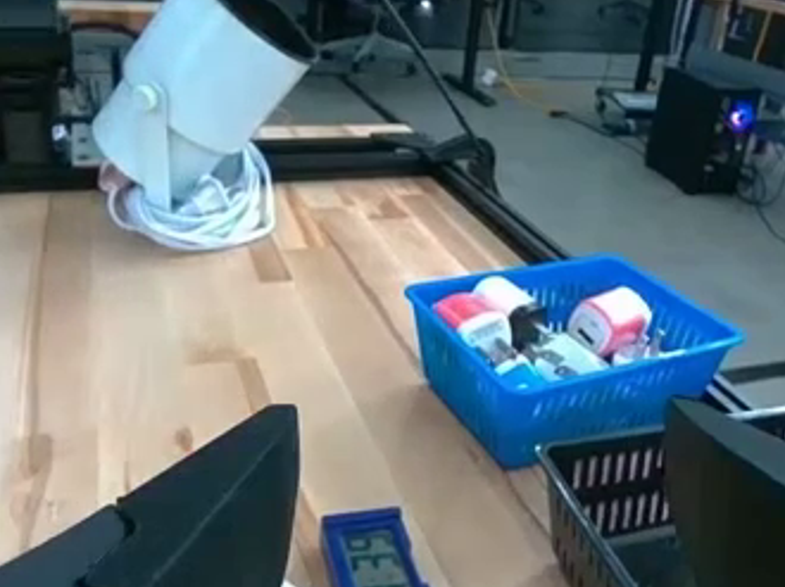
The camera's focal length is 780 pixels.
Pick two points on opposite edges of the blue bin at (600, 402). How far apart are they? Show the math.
Actual size ~ 16.3 cm
Edges: (432, 383), (726, 324)
Size in pixels = sqrt((726 - 432)**2 + (383 - 324)**2) = 300 px
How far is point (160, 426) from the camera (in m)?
0.397
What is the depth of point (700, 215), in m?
3.273
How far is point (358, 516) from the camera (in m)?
0.331
